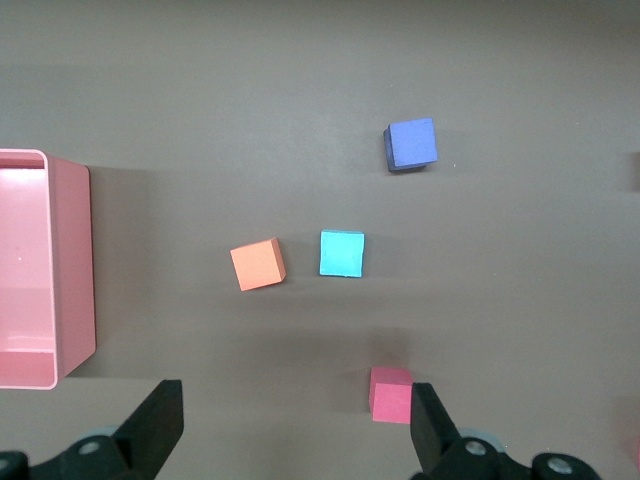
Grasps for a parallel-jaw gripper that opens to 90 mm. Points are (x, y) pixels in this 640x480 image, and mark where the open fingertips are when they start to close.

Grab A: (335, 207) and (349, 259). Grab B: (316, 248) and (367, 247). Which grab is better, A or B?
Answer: B

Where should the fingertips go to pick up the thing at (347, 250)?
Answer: [[315, 250], [367, 252]]

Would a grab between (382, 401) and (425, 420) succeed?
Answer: No

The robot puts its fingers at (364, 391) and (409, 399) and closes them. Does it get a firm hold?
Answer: Yes

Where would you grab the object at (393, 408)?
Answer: [[364, 391], [408, 395]]

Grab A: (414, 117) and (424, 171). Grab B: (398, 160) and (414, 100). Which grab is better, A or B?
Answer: A

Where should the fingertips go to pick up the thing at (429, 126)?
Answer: [[379, 152], [439, 147]]

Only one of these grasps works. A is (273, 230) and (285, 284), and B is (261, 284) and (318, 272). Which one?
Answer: A

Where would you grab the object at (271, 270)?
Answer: [[253, 291], [267, 233]]

